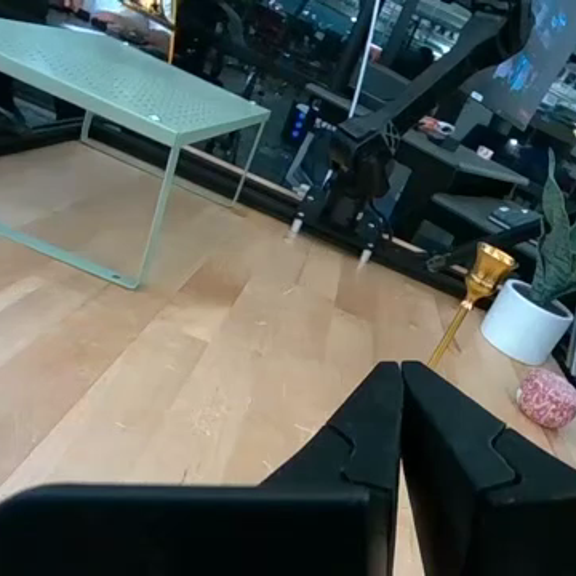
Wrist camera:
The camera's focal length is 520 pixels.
Can the hand, opened 0.05 metres, get around the pink patterned bowl at (x=548, y=399)? (yes/no) no
I'm trying to tell which is farther from the camera, the gold candle stick holder at (x=495, y=263) or the pink patterned bowl at (x=548, y=399). the pink patterned bowl
